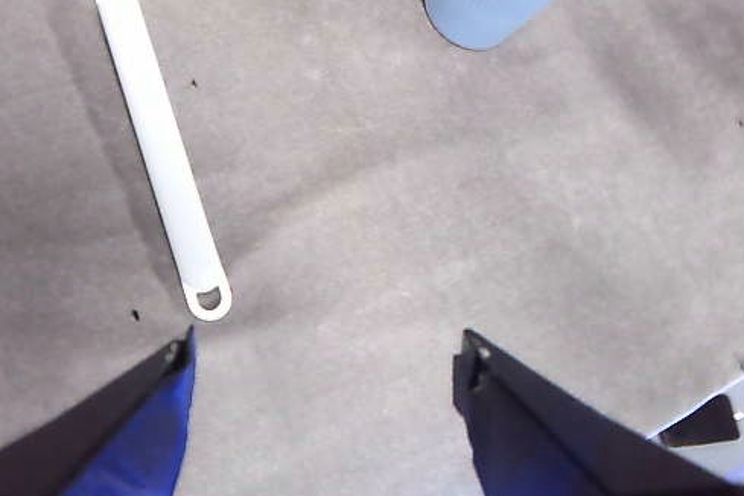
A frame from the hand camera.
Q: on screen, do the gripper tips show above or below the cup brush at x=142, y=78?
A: Below
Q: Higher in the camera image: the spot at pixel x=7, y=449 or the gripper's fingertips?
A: The gripper's fingertips
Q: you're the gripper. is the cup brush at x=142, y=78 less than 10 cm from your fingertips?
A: No
